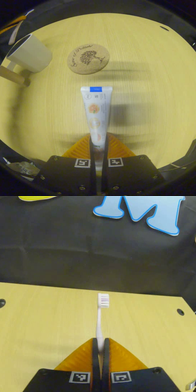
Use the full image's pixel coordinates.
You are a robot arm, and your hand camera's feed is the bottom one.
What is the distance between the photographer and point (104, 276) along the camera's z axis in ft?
1.854

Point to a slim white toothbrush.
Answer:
[99,332]

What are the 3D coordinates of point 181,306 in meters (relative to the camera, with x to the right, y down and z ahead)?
(0.521, 0.093, 0.586)

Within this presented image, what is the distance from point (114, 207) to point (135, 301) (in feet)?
1.643

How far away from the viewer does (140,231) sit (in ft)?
1.321

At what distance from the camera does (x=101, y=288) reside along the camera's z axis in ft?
2.009

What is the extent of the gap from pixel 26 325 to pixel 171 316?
0.644m

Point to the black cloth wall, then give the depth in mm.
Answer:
(83,257), 493 mm

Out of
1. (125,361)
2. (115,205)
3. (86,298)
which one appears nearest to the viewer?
(125,361)

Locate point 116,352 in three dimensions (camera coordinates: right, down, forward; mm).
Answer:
(19, 71, 109)

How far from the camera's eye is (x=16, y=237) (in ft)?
1.302

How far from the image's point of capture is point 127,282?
1.929ft

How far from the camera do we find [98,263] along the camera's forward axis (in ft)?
1.692

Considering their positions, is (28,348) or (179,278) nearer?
(28,348)

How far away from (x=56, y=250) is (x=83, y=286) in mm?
251

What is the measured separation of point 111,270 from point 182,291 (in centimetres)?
50.9

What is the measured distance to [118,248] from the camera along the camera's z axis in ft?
1.519

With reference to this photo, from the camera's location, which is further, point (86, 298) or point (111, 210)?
point (86, 298)

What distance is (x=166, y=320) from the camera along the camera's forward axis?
1.541ft
